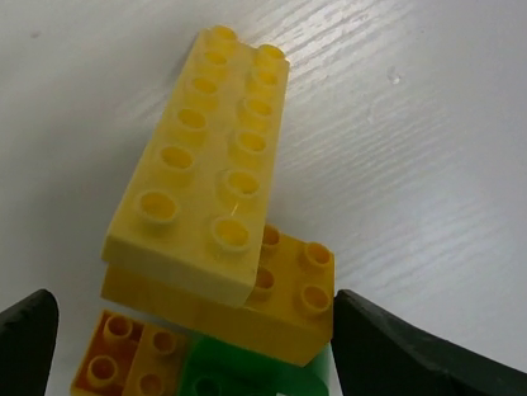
If the yellow lego near 188,221 were nudged slightly to the right from the camera's view, would the yellow lego near 188,221 and the yellow brick near 284,323 end up closer together or further apart?

closer together

If the yellow lego near 188,221 stays put and the yellow brick near 284,323 is nudged so they touch, which way is the yellow brick near 284,323 nudged, right or left, as the camera sees it?

left

